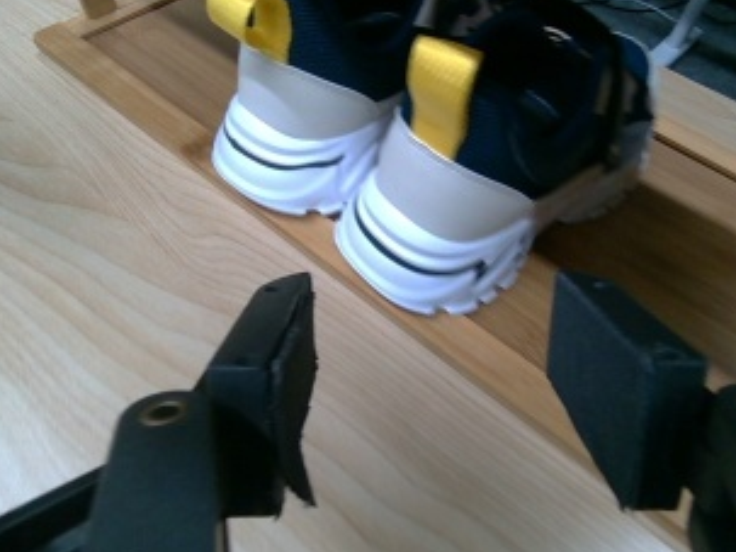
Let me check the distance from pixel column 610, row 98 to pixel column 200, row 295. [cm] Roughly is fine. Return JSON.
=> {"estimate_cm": 20}
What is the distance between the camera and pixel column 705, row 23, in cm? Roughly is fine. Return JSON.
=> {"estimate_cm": 169}
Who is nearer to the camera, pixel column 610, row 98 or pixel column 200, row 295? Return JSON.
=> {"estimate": "pixel column 610, row 98"}
